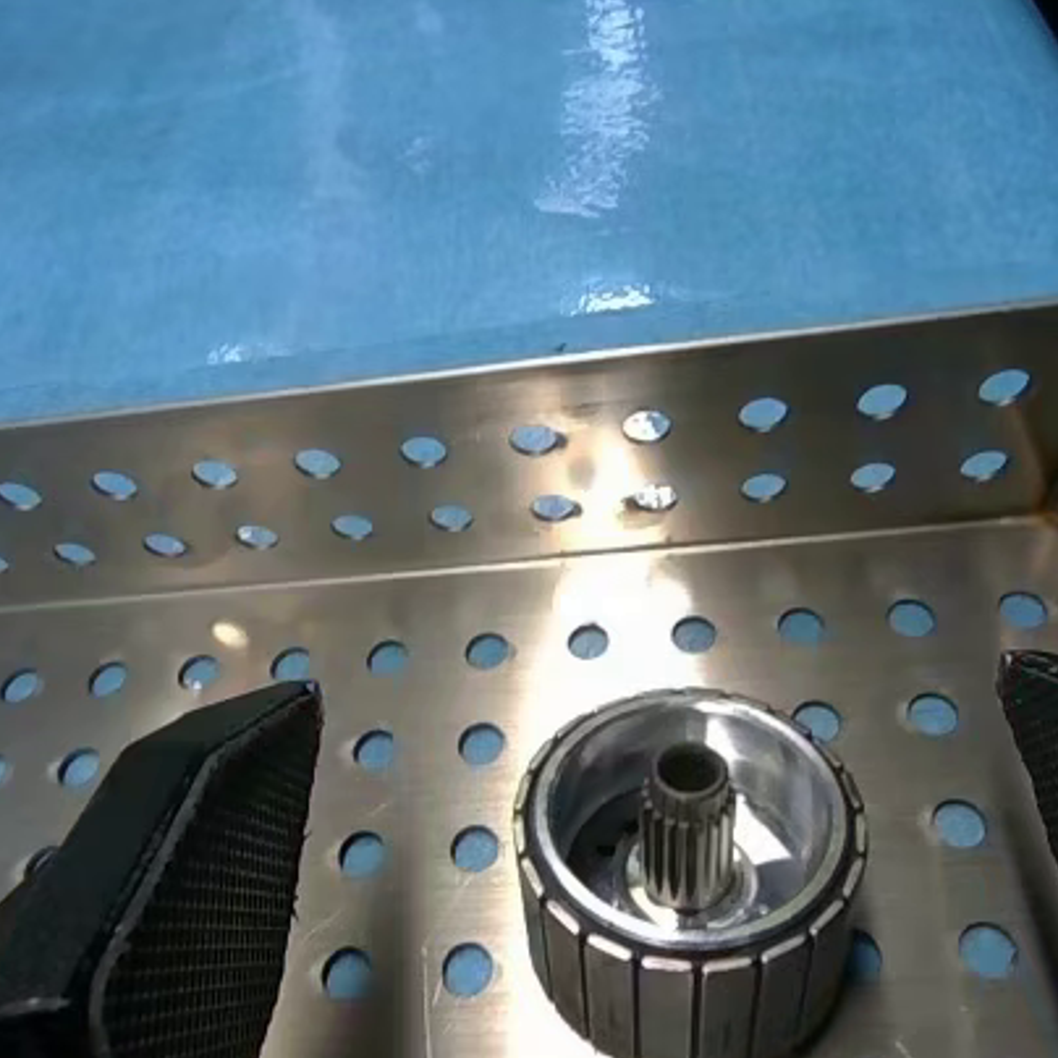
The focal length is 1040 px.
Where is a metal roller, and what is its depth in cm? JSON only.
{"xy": [692, 841], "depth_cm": 10.3}
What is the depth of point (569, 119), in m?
0.239
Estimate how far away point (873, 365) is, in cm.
13.7
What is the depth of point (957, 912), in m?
0.122
